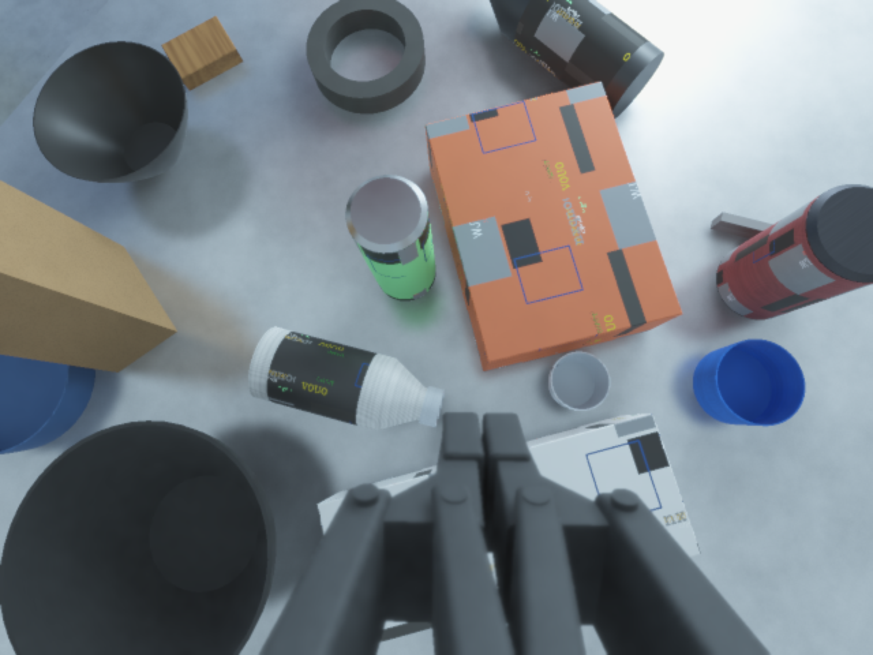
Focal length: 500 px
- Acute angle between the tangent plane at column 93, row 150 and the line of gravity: 34 degrees
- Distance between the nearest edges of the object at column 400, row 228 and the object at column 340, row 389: 5.2 cm
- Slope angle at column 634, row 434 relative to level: 0 degrees
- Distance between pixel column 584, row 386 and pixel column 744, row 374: 13.3 cm
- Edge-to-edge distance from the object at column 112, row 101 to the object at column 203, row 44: 2.6 cm
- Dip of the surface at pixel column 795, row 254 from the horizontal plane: 90 degrees
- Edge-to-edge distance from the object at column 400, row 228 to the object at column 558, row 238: 1.7 cm
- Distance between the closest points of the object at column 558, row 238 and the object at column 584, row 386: 0.4 cm
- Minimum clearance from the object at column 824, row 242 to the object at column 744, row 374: 2.6 cm
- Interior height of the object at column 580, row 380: 2.9 cm
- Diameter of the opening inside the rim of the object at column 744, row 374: 6.3 cm
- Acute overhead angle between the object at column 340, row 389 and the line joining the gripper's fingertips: 14 degrees
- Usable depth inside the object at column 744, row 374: 3.8 cm
